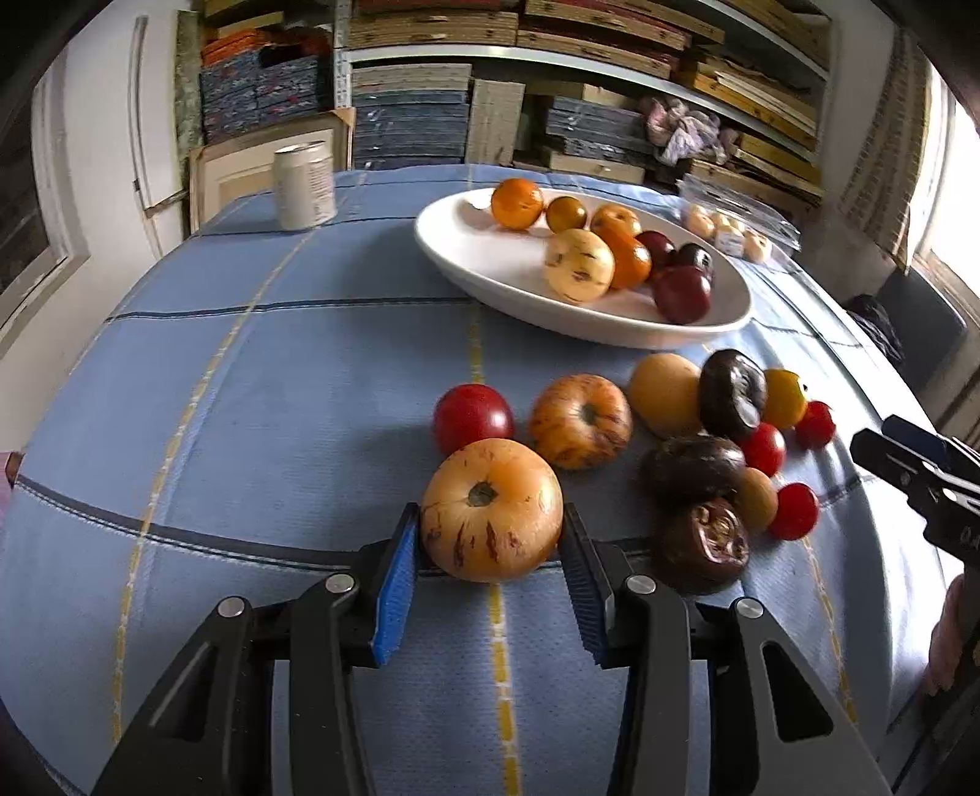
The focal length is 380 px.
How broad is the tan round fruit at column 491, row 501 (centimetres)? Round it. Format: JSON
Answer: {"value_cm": 4}
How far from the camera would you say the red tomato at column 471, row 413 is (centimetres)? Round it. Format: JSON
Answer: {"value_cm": 14}
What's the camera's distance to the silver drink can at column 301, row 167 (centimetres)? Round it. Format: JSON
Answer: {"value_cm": 26}
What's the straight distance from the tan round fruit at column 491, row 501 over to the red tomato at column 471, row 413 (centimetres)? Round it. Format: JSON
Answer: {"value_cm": 4}
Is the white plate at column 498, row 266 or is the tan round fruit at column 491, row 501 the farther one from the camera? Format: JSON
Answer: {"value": "white plate"}
